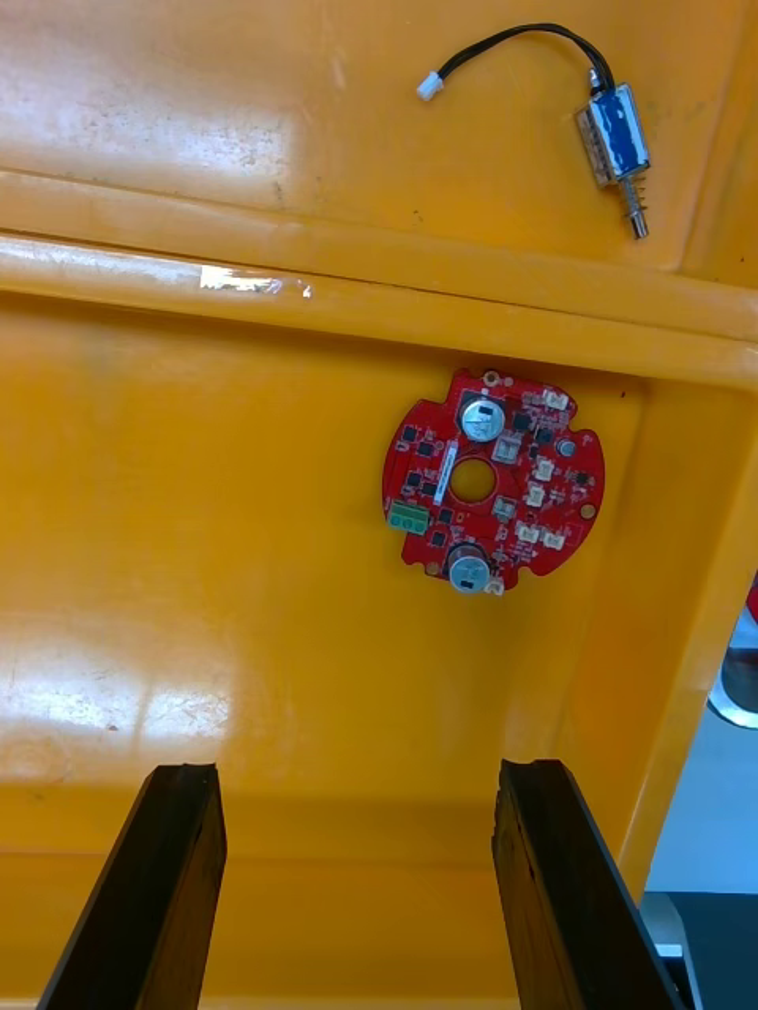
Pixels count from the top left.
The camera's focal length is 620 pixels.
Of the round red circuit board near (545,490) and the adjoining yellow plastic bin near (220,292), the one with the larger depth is the round red circuit board.
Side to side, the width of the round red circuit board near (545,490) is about 9.2 centimeters.
